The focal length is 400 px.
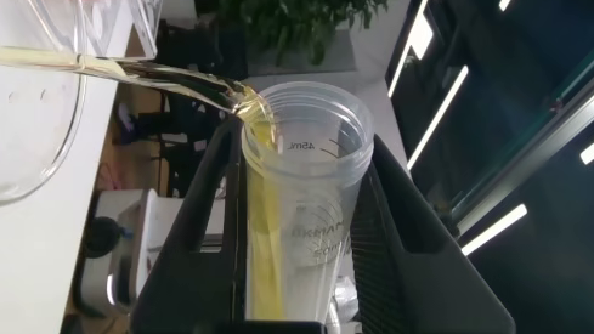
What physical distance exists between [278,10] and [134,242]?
189.0 centimetres

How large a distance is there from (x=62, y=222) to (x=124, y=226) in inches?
66.43

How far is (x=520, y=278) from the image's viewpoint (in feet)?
13.910

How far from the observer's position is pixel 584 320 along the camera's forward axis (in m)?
3.569

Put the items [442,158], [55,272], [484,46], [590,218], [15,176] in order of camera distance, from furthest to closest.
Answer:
[442,158] > [484,46] > [590,218] > [55,272] > [15,176]

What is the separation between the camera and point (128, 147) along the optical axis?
241.3 centimetres

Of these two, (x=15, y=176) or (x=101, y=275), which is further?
(x=101, y=275)

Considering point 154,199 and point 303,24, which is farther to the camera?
point 303,24

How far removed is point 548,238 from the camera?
3.867 m

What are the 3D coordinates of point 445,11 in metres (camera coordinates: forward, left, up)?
(5.110, -1.880, 1.989)

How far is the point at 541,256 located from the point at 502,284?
0.690 metres

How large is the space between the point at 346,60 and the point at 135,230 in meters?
2.388

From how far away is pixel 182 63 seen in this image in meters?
1.771

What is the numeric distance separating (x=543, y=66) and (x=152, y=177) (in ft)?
11.739

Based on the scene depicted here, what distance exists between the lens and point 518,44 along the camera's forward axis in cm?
401.3

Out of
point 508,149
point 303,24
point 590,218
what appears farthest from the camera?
point 508,149

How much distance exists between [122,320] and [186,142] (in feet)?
4.016

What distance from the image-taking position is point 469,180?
4852mm

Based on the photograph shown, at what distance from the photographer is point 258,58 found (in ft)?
10.762

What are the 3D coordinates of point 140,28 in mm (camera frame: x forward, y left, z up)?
(288, 120, 106)

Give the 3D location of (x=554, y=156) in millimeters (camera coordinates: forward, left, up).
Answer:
(3710, -2295, 102)

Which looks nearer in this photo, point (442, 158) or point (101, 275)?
point (101, 275)

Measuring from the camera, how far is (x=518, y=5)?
3.959 m
